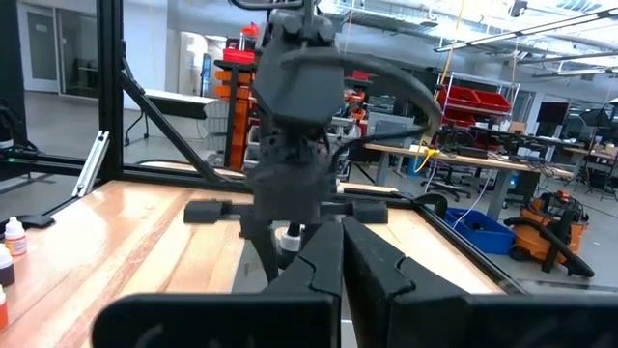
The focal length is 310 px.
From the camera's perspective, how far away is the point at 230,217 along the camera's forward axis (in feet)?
0.92

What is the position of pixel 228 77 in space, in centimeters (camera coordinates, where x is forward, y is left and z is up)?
(256.5, 67.8, 80.9)

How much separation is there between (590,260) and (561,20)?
3475 mm

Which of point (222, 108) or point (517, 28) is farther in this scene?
point (517, 28)

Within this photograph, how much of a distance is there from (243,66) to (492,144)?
2759mm

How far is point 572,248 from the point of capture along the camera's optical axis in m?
2.39

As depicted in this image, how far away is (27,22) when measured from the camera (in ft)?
13.89

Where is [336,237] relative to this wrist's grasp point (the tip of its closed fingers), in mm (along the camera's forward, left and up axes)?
(-21, 3, 1)

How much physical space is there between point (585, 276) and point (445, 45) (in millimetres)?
3853

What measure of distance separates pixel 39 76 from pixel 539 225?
6257 millimetres

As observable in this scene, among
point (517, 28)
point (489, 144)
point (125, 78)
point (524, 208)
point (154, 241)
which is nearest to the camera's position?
point (154, 241)

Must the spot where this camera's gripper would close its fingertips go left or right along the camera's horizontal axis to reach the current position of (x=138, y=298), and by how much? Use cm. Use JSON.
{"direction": "left", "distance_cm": 3.0}

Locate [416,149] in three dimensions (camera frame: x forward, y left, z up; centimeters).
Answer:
(236.6, -80.4, 20.3)

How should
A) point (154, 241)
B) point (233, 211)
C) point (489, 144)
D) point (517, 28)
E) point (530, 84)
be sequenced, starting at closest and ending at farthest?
1. point (233, 211)
2. point (154, 241)
3. point (489, 144)
4. point (517, 28)
5. point (530, 84)

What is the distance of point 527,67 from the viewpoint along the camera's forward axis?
4977 millimetres

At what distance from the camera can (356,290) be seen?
84 millimetres

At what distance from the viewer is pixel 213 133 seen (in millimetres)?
2753

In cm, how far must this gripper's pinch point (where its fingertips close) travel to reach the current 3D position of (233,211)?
19.2

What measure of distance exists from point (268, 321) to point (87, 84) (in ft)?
19.16

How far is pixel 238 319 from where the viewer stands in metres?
0.04

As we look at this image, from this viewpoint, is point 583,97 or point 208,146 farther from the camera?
point 583,97

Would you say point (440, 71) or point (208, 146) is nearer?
point (208, 146)

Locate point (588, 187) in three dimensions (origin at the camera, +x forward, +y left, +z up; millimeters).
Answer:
(4648, -4182, -164)

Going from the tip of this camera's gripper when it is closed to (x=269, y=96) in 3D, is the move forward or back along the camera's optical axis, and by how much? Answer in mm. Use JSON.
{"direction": "forward", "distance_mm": 95}

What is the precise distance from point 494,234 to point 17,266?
2764 mm

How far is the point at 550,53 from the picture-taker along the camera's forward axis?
4.83 m

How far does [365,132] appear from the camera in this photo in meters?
2.38
